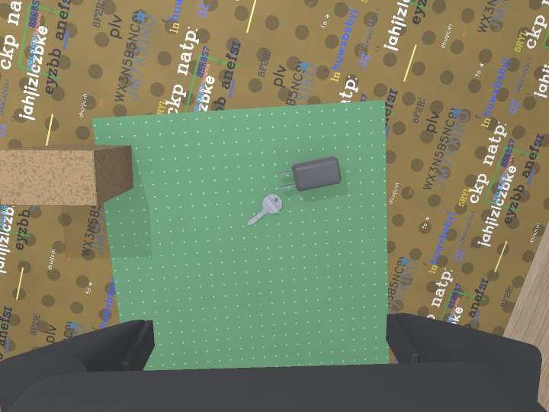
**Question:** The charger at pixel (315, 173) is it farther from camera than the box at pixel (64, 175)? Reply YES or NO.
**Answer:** YES

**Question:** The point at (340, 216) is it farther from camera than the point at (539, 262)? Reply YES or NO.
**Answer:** NO

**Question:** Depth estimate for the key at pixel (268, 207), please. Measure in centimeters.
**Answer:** 42.3 cm

